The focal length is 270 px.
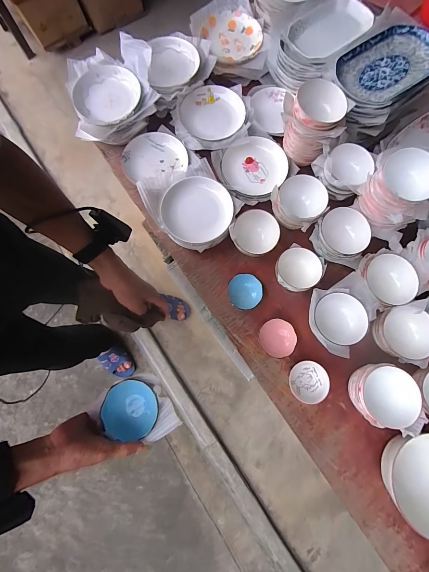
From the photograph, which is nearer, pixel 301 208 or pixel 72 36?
pixel 301 208

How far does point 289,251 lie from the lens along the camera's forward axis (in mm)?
709

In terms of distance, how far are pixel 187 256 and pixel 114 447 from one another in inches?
19.14

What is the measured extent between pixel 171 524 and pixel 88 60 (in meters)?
1.605

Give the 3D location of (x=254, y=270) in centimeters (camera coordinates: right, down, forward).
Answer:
(11.7, -4.8, 77.7)

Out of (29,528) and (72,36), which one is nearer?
(29,528)

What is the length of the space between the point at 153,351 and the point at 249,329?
1.943ft

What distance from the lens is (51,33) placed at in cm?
142.8

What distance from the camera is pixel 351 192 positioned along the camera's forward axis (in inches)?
28.04

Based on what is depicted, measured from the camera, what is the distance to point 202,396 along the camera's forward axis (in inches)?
45.83

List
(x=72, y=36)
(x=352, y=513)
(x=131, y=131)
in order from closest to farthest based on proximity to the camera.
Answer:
(x=352, y=513), (x=131, y=131), (x=72, y=36)

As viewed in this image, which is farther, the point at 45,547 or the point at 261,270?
the point at 45,547

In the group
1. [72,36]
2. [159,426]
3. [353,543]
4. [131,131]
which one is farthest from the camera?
[72,36]

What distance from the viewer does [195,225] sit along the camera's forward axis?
719mm

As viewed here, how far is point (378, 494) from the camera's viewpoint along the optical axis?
25.29 inches

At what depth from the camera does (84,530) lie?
1049mm

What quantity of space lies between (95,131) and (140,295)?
0.578 meters

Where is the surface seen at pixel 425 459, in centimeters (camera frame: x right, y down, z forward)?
(48.5, 39.4, 62.1)

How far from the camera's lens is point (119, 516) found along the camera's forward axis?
3.497ft

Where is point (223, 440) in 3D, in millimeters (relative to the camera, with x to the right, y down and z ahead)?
(40, 616, 1113)

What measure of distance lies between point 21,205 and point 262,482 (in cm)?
120.7

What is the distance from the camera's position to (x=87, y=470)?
110.2 centimetres

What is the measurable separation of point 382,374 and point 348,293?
19.0 centimetres
